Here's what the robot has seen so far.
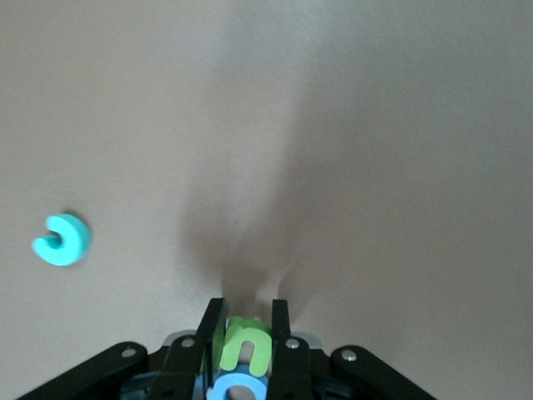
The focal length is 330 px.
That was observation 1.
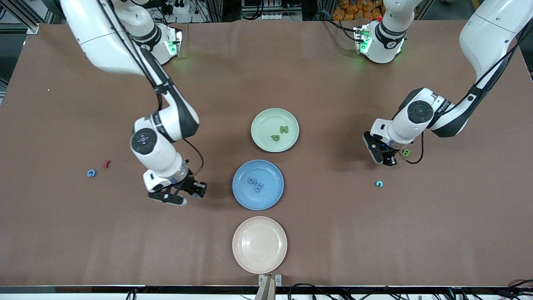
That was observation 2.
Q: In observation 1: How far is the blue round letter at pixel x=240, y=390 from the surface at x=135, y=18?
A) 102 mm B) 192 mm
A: B
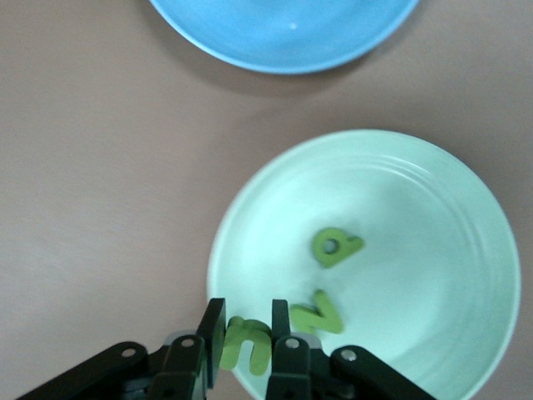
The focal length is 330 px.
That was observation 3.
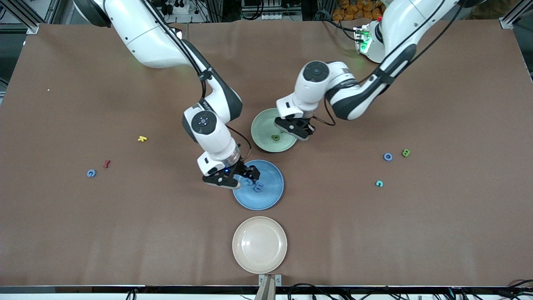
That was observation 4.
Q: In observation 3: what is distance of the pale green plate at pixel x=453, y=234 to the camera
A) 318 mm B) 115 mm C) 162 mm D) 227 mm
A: D
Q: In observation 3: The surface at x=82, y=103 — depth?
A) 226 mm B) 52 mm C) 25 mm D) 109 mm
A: A
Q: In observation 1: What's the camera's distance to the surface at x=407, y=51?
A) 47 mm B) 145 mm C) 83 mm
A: B
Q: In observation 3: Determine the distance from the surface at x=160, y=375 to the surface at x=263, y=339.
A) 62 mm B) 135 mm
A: A
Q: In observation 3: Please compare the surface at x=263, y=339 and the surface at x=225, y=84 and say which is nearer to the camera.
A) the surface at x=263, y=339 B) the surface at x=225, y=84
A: A
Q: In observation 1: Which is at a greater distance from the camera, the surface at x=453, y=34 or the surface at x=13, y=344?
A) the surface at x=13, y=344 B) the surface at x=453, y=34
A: A
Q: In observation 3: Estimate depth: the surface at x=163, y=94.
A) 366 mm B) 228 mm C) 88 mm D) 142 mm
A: B
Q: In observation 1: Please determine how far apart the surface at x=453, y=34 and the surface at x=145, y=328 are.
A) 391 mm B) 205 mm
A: B
